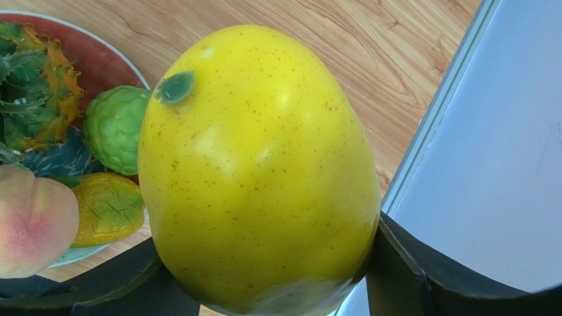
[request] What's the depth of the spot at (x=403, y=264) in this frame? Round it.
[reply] ~8 centimetres.
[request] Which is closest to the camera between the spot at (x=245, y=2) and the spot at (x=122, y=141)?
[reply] The spot at (x=122, y=141).
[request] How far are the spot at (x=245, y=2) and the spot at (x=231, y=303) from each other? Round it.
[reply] ~37 centimetres.
